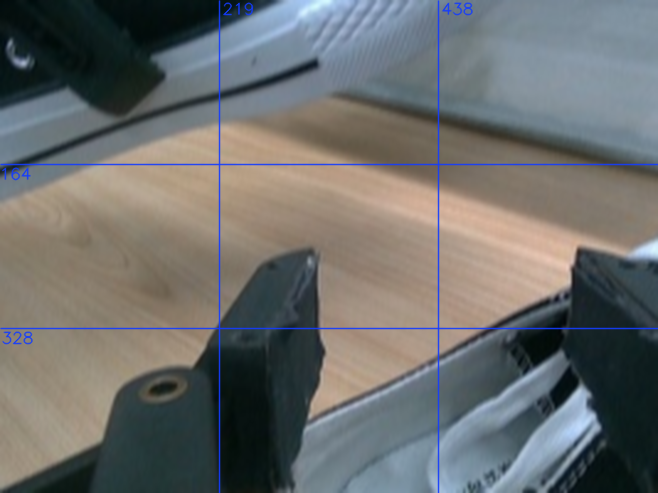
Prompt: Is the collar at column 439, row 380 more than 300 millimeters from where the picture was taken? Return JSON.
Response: {"answer": false}

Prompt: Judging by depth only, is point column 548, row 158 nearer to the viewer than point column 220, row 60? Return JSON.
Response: {"answer": false}

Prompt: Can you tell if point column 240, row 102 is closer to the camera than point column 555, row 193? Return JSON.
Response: {"answer": true}

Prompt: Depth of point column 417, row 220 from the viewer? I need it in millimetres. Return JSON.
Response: {"answer_mm": 277}

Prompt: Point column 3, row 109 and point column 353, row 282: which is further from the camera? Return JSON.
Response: {"answer": "point column 353, row 282"}

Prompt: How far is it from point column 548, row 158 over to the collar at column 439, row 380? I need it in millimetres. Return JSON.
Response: {"answer_mm": 197}

